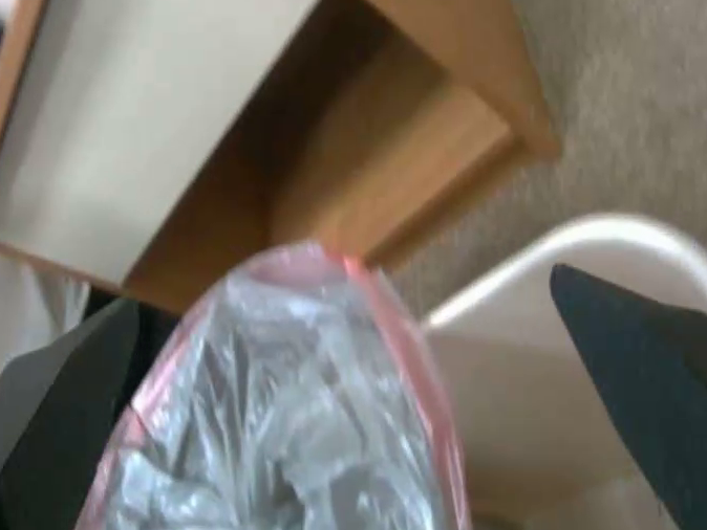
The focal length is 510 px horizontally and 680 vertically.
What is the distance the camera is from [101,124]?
378mm

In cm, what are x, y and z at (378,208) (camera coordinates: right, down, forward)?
(2.6, -4.7, 57.0)

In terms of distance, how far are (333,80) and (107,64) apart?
1.215ft

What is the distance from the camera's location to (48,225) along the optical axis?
17.61 inches

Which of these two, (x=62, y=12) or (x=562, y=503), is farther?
(x=562, y=503)

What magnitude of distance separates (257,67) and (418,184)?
21.7 cm

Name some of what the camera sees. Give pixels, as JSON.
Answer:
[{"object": "bag", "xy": [274, 453]}]

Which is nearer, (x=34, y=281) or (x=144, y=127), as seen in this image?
(x=144, y=127)

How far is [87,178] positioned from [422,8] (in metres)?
0.294

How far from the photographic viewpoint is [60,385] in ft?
0.284

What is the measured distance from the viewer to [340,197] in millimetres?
622

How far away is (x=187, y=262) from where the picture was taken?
62.3 centimetres

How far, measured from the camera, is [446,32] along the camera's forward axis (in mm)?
403

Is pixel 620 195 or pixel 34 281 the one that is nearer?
pixel 620 195

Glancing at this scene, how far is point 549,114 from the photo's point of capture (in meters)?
0.511

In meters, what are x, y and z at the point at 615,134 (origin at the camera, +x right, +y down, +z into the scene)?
(0.229, -0.087, 0.466)

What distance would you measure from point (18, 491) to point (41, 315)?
1.796ft

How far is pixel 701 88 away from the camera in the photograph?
42.3 centimetres
